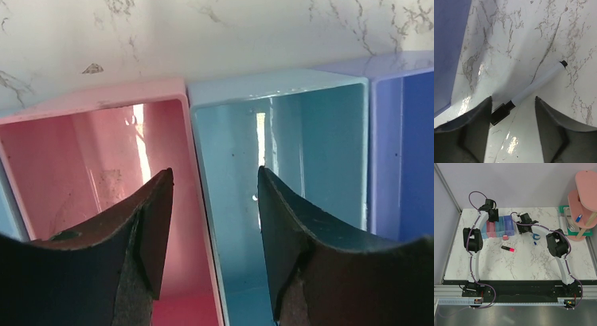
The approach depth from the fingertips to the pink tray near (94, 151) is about 3.6 centimeters.
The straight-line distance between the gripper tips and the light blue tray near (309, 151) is 8.1 centimeters.
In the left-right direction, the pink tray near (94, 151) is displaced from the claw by 7.5 centimeters left.
